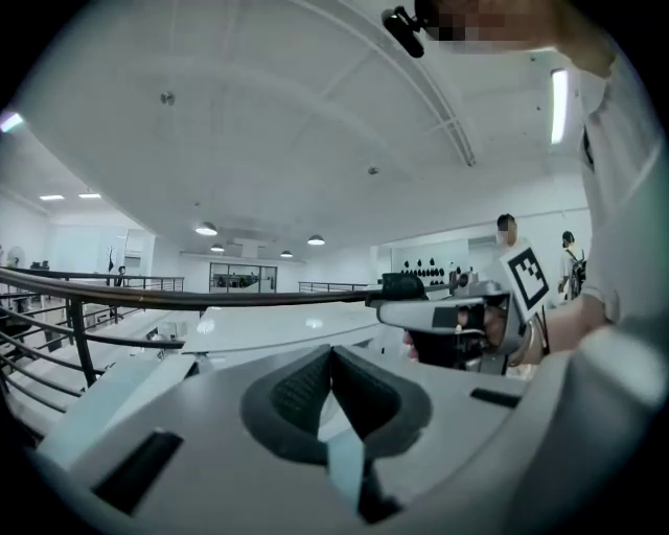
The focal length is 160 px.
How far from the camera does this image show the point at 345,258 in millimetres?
5601

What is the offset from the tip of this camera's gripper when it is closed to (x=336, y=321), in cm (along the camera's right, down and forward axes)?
(-0.3, 5.2, 18.1)

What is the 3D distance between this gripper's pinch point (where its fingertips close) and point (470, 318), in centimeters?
12.2

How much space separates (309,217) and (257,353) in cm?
535.1

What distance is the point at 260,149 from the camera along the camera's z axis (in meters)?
2.38

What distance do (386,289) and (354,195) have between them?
377.3 centimetres

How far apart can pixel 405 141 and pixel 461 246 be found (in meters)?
3.35

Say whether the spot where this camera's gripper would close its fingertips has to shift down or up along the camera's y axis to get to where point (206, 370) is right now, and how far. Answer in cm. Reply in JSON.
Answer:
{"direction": "down", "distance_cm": 6.2}

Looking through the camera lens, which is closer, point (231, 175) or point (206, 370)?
point (206, 370)

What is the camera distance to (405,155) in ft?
8.31

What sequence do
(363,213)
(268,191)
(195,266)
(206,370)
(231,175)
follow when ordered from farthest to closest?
(195,266)
(363,213)
(268,191)
(231,175)
(206,370)

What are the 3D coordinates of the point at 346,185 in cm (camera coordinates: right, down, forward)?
(32.1, -199.9, 362.4)

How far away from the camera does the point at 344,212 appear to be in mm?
4959

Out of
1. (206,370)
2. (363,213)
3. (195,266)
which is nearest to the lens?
(206,370)

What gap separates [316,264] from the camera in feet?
22.10

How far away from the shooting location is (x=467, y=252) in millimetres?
3683

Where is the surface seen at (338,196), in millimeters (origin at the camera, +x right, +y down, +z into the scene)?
(127, -1898, 4088)

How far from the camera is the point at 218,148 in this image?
209.3cm

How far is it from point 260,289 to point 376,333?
6.91m

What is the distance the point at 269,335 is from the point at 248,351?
4.1 cm

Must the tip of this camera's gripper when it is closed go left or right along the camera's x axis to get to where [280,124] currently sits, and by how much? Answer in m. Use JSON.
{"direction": "left", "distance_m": 0.852}

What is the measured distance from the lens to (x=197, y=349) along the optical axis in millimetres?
124

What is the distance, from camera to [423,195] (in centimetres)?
307.4

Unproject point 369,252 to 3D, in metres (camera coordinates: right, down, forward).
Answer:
(1.129, -0.437, 4.844)

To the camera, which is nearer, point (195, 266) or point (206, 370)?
point (206, 370)

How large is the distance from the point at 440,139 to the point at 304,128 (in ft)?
7.66

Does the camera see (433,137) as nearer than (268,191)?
Yes
